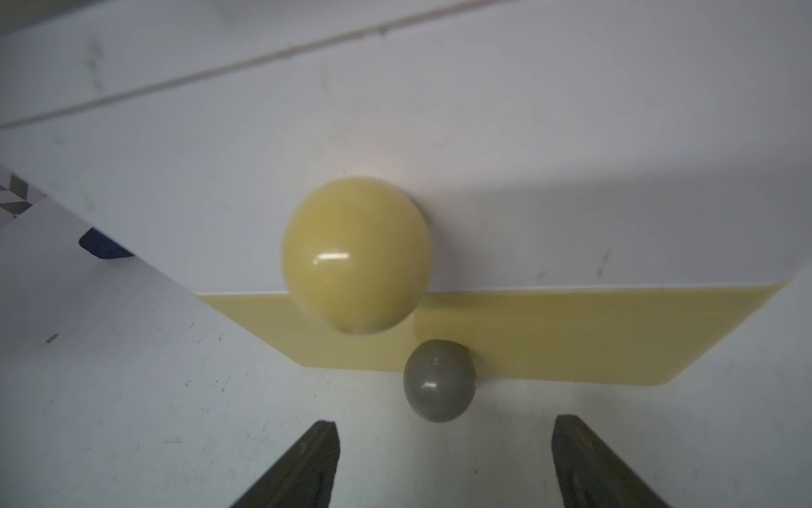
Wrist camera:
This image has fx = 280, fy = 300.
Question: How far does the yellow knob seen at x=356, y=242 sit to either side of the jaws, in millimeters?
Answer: 17 mm left

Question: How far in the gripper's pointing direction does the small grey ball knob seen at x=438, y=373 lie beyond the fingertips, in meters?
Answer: 0.013 m

